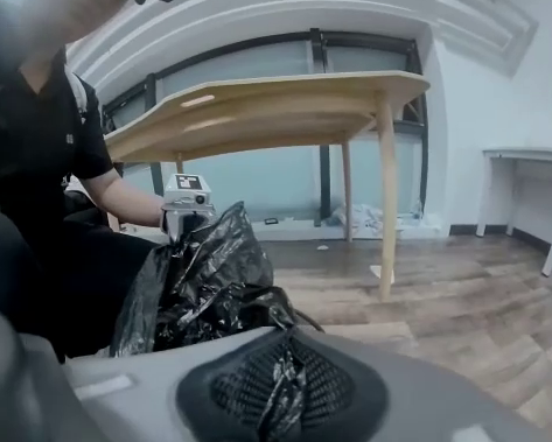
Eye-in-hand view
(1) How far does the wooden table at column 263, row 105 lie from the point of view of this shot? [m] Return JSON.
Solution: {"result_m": 0.523}
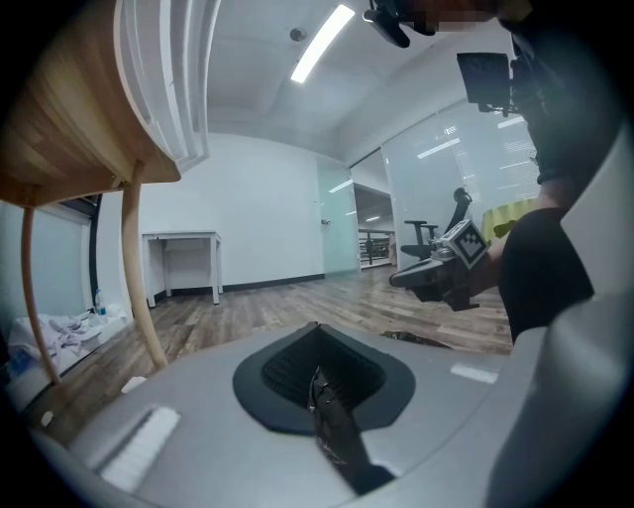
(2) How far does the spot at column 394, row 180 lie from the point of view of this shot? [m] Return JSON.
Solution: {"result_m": 2.247}
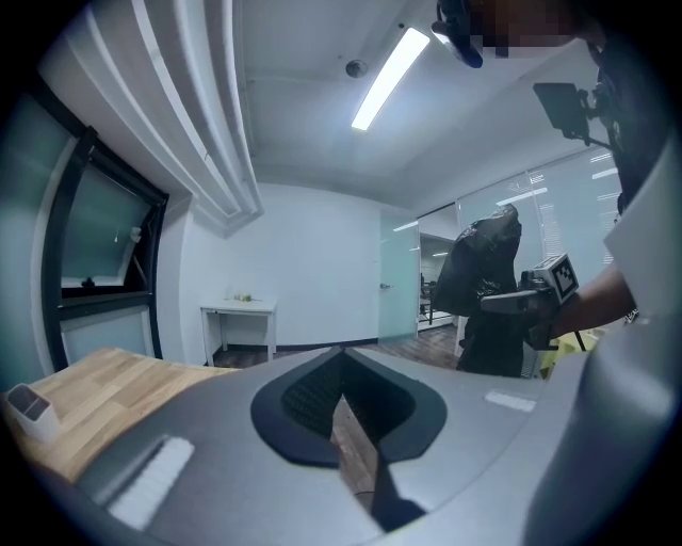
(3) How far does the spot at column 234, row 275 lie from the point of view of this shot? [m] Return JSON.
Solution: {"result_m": 2.064}
